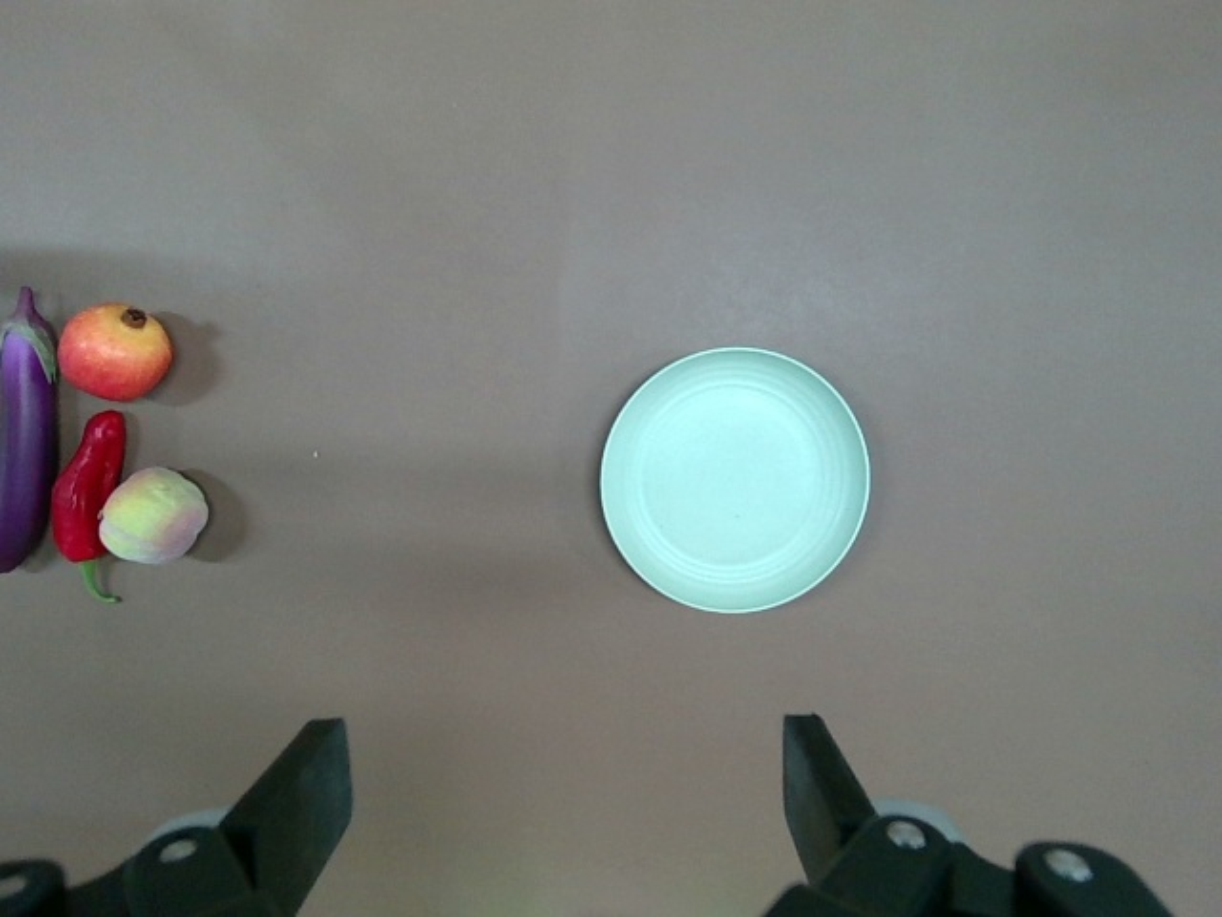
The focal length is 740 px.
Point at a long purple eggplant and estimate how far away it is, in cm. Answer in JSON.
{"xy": [27, 344], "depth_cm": 62.9}
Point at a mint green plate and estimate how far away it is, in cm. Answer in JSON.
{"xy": [736, 459], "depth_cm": 63.6}
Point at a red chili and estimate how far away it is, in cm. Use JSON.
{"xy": [83, 488], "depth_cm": 62.6}
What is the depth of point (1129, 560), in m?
0.638
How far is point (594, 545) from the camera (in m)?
0.655
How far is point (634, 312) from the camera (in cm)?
62.9
